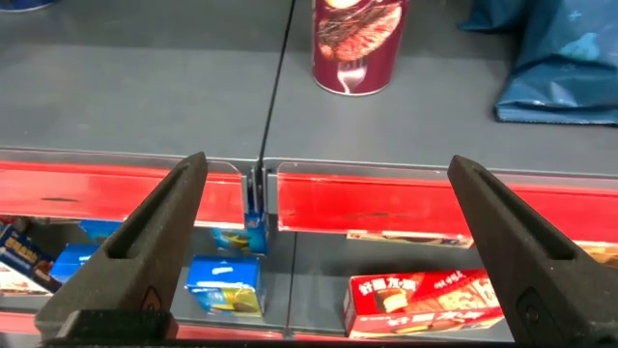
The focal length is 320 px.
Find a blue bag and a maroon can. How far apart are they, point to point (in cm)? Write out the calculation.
Blue bag: at (559, 58), depth ~ 22.5 cm
Maroon can: at (357, 43), depth ~ 23.0 cm
Gap across the image ~ 14.6 cm
Depth gap = 23.0 - 22.5 = 0.5 cm
Distance = sqrt(gap across the image**2 + depth gap**2) = sqrt(14.6**2 + 0.5**2) = 14.6 cm
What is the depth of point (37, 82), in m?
0.271
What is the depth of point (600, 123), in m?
0.231
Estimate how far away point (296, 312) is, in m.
0.563
